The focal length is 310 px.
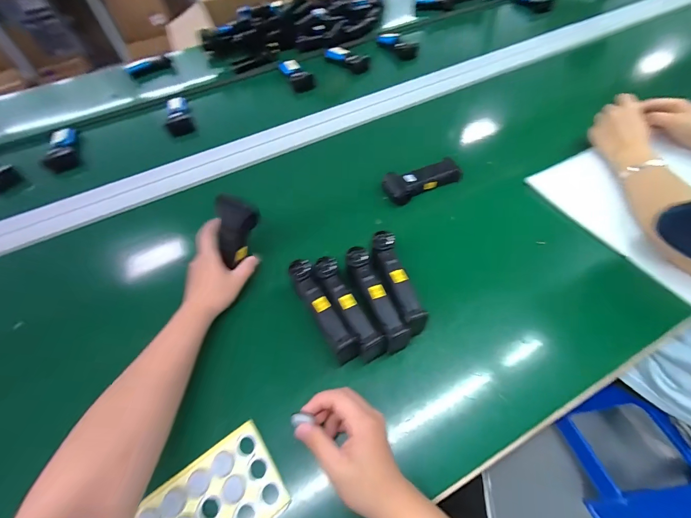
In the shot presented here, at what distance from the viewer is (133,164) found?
964 millimetres

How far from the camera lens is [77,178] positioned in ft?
2.67

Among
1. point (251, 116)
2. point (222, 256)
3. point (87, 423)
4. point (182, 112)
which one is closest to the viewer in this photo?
point (87, 423)

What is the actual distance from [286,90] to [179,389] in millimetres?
970

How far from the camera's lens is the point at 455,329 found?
62.0 cm

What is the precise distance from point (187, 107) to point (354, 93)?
0.53 metres

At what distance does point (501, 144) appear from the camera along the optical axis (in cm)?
198.4

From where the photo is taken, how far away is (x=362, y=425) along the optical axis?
33.1 centimetres

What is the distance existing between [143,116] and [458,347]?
43.91 inches

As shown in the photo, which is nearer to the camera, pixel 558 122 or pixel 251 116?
pixel 251 116

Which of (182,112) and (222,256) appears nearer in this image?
(222,256)

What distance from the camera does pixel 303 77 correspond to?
0.86m

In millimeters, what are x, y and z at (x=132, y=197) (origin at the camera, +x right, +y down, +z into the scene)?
(-477, -138, 691)

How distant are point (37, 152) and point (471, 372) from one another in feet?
3.72

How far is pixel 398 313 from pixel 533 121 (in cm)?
192.6

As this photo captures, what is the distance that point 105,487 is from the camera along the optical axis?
270 mm

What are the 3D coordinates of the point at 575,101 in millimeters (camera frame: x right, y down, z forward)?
(1371, -938, 1842)

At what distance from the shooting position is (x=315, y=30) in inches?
39.87

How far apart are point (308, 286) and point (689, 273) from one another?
577 millimetres

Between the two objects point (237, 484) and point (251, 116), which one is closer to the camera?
point (237, 484)

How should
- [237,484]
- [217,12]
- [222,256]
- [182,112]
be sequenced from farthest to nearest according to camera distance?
[217,12] → [182,112] → [222,256] → [237,484]

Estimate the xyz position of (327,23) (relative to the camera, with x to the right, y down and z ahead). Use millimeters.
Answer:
(-58, -758, 997)

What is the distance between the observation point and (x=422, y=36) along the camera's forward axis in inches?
46.63
